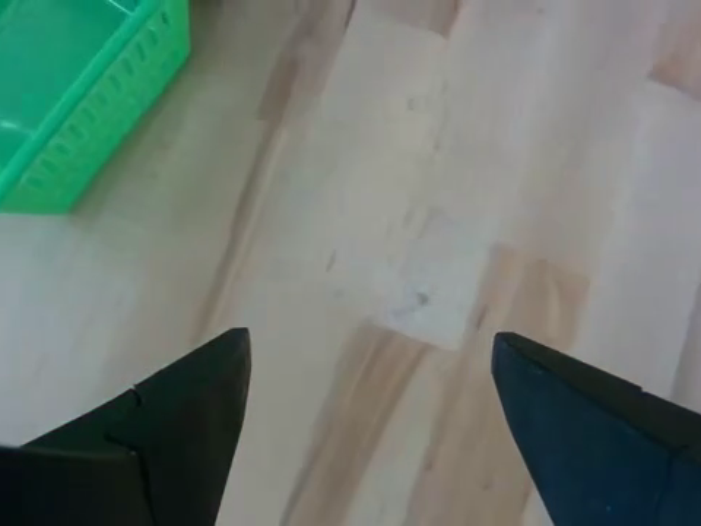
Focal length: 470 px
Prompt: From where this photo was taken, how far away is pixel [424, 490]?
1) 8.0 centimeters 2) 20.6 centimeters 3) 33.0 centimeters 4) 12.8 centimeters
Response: 2)

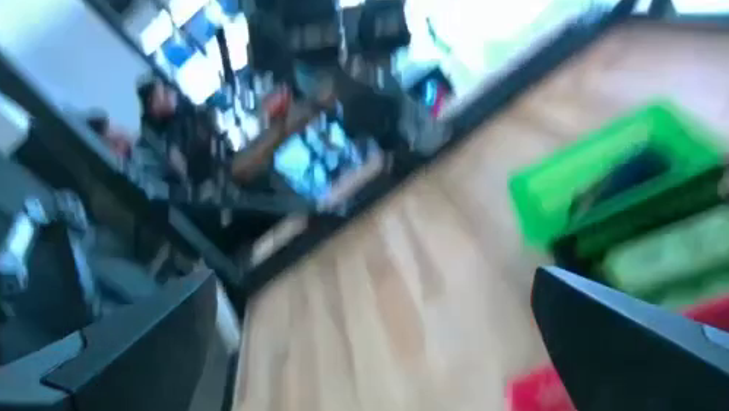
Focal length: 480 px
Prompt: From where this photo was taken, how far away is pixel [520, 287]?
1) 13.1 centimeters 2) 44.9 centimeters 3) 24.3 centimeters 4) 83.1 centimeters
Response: 2)

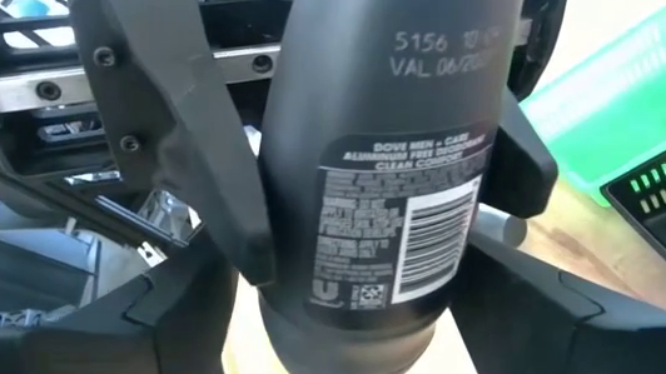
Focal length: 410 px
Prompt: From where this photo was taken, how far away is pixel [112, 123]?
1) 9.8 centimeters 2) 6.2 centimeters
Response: 1)

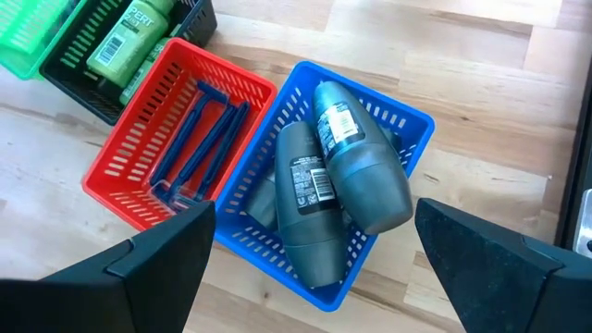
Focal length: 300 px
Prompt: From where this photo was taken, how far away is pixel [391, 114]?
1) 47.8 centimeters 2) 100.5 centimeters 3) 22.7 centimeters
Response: 3)

